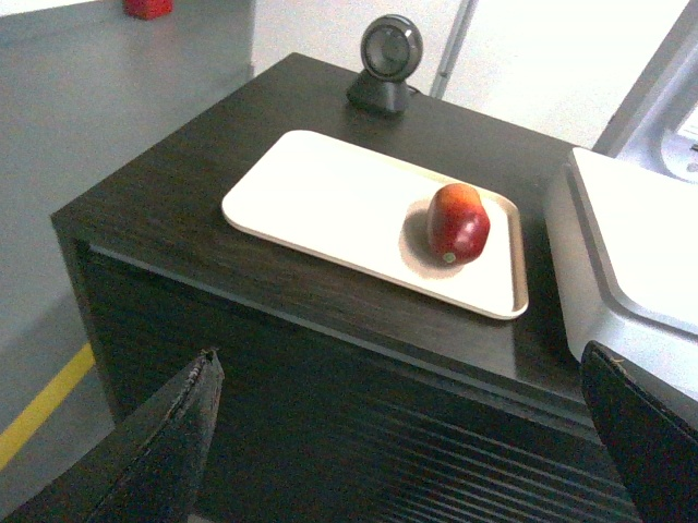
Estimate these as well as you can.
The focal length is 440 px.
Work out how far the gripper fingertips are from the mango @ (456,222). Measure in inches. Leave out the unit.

12.7

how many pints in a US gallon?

8 pints

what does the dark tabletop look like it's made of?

dark-stained wood or wood laminate

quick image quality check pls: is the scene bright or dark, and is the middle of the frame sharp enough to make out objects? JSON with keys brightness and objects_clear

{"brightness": "bright", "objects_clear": true}

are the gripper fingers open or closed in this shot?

They're open, with a wide gap between them.

